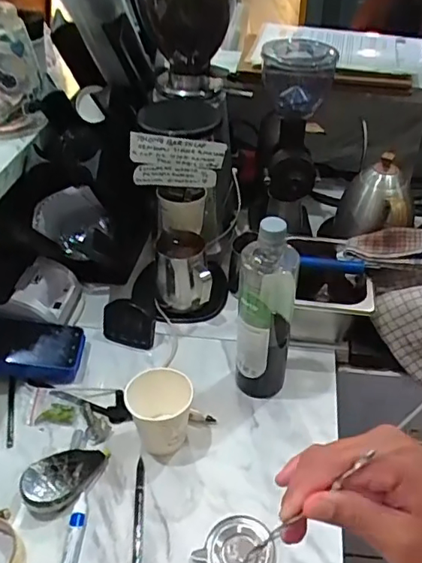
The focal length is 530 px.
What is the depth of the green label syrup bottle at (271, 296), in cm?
68.0
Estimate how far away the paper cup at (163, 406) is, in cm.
65.0
